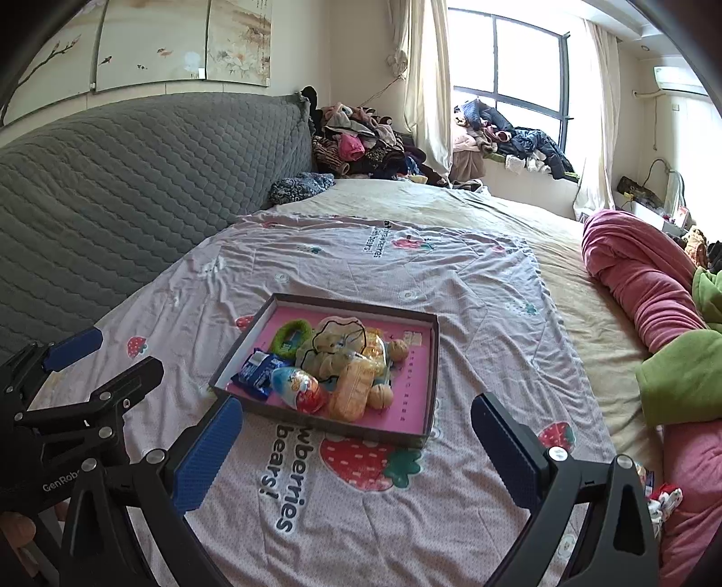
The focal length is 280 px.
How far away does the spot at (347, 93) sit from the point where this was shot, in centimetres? It's about 196.1 cm away.
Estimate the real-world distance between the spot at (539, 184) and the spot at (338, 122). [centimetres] About 196.6 cm apart.
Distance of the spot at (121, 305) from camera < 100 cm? Yes
